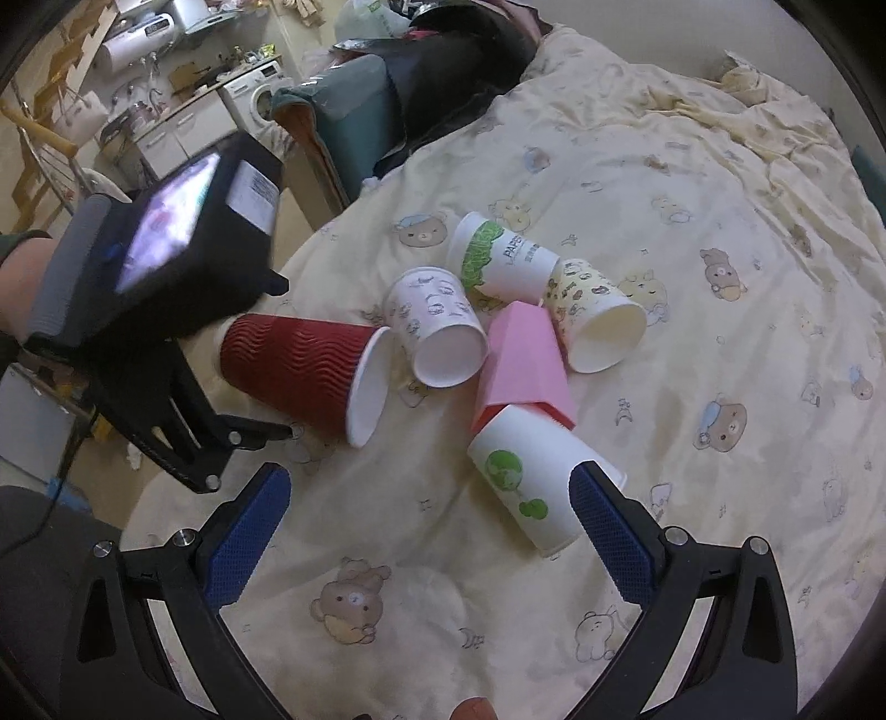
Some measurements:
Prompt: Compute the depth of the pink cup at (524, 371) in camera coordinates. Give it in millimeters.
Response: It's about 204 mm away.

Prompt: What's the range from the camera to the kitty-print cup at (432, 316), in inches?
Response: Roughly 8.7 in.

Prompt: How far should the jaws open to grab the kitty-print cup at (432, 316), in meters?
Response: It's about 0.052 m across.

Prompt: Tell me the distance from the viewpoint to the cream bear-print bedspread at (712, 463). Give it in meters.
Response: I'd say 0.184 m.

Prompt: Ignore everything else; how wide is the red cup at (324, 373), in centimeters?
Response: Probably around 6.9 cm.

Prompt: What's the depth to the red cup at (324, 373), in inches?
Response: Roughly 7.9 in from the viewpoint.

